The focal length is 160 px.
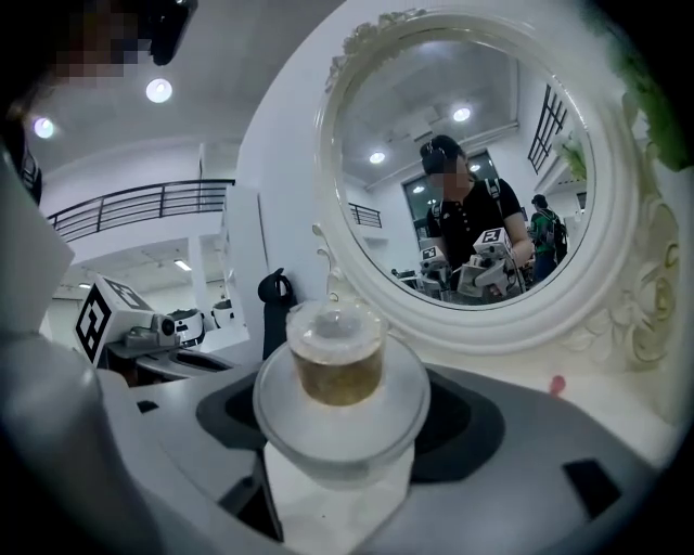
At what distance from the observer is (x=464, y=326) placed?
181 millimetres

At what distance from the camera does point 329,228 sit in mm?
351

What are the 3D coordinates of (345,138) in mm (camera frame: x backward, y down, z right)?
(-316, -339, -2)

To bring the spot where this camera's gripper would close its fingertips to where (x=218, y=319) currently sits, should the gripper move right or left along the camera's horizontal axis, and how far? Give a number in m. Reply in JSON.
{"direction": "left", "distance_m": 1.812}

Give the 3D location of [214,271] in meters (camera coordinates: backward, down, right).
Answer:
(-3.010, -0.210, -2.881)

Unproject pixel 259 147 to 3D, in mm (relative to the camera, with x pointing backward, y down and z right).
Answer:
(-1091, -1156, -750)

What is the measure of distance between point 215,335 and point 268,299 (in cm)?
99.3

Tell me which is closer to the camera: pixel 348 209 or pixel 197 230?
pixel 348 209

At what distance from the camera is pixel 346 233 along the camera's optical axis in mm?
336

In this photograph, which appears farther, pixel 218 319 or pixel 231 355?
pixel 218 319

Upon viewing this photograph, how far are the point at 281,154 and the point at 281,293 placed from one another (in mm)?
759

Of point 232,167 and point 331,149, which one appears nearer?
point 331,149

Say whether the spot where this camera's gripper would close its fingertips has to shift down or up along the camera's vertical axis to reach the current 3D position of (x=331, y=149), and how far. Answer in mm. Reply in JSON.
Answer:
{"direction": "up", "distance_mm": 364}

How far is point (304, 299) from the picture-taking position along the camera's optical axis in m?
0.74

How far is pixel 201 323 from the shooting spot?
6.034 feet

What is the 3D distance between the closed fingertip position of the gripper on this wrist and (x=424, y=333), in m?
0.17

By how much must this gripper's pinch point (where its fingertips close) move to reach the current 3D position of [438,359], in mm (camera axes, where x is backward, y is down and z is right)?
(-113, 68, 150)

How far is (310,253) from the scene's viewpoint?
0.63 m

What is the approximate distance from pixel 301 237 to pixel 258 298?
0.66 m

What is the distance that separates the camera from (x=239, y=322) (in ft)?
5.41

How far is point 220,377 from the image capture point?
0.06 meters

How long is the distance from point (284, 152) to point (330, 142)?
1.903 ft

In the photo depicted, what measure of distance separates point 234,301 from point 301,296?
130.8 centimetres

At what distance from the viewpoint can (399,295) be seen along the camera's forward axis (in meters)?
0.26

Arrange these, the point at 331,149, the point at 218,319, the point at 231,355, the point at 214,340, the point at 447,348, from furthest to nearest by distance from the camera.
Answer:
1. the point at 218,319
2. the point at 214,340
3. the point at 231,355
4. the point at 331,149
5. the point at 447,348

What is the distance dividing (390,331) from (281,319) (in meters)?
0.58

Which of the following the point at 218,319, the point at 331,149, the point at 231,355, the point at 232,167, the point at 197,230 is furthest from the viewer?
the point at 232,167
